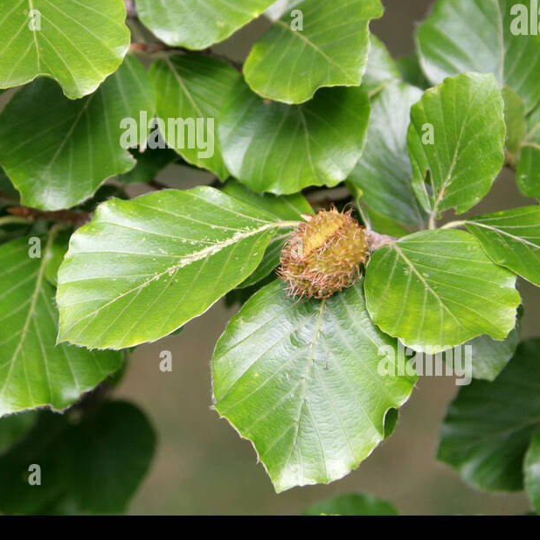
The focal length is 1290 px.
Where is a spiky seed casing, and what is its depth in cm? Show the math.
Position in the image: (322, 255)
Edges: (287, 294), (356, 221)
Apparent size = √((356 − 287)² + (294 − 221)²) = 100 px
Real size ≈ 2.3 cm
Distance from the camera = focal length × real size ÷ apparent size = 1290 × 2.3 ÷ 100 = 29.7 cm
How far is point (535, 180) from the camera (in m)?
0.335
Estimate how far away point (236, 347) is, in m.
0.297
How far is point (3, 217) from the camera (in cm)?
36.6
